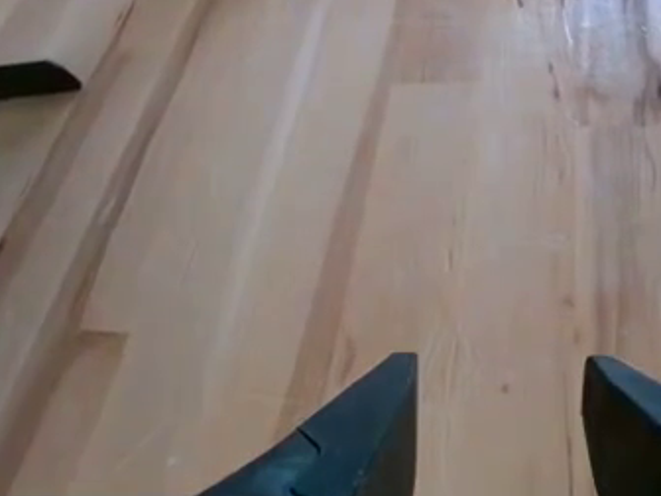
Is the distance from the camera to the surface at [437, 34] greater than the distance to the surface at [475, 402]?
Yes.
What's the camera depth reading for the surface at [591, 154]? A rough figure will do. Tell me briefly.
Looks like 0.26 m.
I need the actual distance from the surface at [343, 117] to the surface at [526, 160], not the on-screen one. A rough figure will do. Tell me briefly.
Around 0.09 m.
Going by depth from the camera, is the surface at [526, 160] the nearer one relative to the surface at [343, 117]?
Yes.
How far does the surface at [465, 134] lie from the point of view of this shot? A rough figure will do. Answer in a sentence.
The camera is 0.29 m from the surface at [465, 134].
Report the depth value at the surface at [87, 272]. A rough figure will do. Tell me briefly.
0.30 m from the camera.
